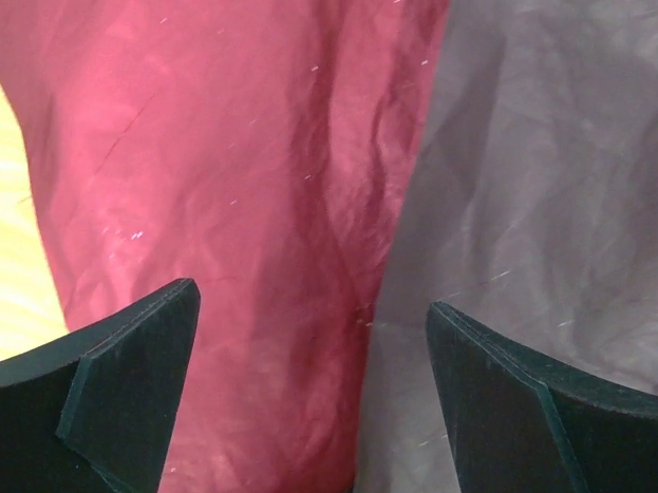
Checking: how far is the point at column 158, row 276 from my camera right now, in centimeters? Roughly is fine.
23

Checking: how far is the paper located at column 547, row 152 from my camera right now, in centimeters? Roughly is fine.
22

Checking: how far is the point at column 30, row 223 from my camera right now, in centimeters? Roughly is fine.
24

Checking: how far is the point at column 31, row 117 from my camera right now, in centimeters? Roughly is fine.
24

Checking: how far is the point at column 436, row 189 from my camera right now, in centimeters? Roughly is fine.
22

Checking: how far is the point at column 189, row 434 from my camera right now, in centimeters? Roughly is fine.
23

